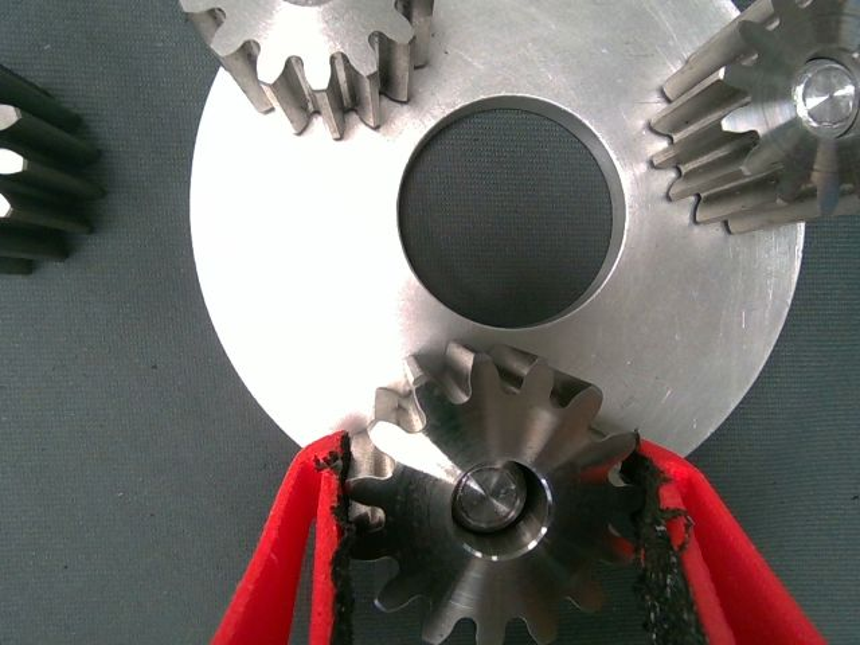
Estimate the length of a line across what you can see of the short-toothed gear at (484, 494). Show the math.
True size ≈ 4.7 cm
Endpoints: (348, 491), (639, 499)
Size in pixels = √((639 - 348)² + (499 - 491)²) = 291 px
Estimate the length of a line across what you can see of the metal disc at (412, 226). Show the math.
True size ≈ 13.7 cm
Endpoints: (191, 226), (801, 226)
Size in pixels = 801 - 191 = 610 px
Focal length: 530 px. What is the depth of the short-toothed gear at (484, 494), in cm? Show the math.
Distance from the camera = focal length × true size / size in pixels = 530 × 4.7 / 291 = 8.6 cm
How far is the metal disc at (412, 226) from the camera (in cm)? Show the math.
Distance from the camera = focal length × true size / size in pixels = 530 × 13.7 / 610 = 11.9 cm
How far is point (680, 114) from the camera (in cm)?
10.7
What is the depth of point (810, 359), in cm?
13.1
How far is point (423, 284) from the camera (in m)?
0.12
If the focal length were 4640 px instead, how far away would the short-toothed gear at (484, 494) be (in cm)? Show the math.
Distance from the camera = focal length × true size / size in pixels = 4640 × 4.7 / 291 = 74.9 cm
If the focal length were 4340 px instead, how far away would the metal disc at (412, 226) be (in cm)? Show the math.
Distance from the camera = focal length × true size / size in pixels = 4340 × 13.7 / 610 = 97.5 cm
